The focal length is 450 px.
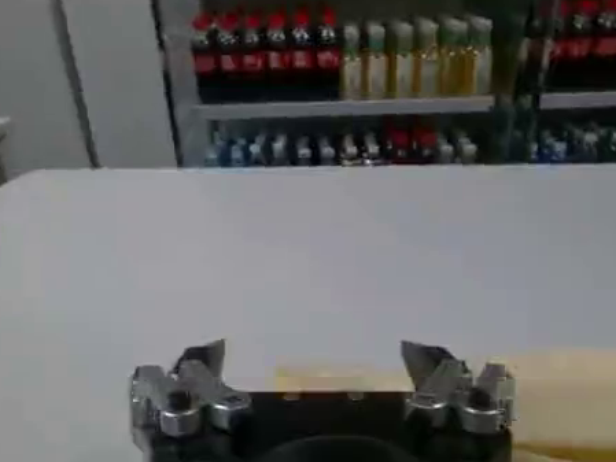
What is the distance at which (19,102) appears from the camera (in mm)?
1968

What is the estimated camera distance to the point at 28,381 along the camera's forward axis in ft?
0.956

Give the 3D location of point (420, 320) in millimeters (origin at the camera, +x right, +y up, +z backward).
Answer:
(85, -68, -345)

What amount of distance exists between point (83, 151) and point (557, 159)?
6.311ft

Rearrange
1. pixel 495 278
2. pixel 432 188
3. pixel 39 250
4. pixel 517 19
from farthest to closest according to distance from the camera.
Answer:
pixel 517 19 → pixel 432 188 → pixel 39 250 → pixel 495 278

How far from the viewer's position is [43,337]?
0.331 m

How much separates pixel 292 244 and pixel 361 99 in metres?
0.986

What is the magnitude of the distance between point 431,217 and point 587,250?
0.148 m

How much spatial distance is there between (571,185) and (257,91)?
3.234 feet

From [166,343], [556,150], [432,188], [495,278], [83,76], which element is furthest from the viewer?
[83,76]

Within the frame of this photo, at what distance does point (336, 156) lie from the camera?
1438mm

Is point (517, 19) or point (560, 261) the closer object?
point (560, 261)

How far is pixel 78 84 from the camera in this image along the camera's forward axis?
1925 millimetres

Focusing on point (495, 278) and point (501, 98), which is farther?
point (501, 98)

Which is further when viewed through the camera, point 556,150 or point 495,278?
point 556,150

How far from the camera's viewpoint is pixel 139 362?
12.12 inches

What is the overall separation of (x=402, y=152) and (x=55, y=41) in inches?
60.23

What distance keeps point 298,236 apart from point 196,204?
151mm

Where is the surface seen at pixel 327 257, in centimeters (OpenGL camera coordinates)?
(1.8, -2.5, -43.1)

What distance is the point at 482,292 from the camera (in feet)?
1.231

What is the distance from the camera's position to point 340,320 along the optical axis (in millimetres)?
347

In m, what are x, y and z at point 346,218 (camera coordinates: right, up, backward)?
(0.042, 0.013, -0.503)

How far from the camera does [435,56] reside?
1287 mm
